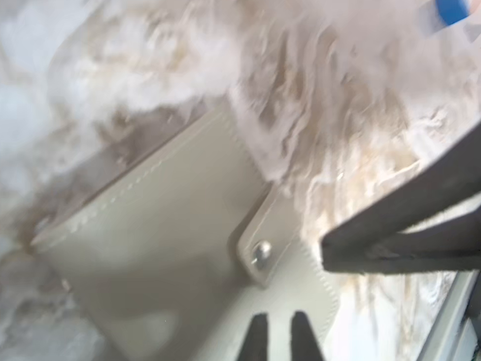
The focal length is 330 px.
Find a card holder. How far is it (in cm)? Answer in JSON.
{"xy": [159, 245], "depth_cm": 10.6}
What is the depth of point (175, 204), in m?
0.112
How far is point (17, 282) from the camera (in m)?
0.095
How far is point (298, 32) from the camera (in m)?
0.216
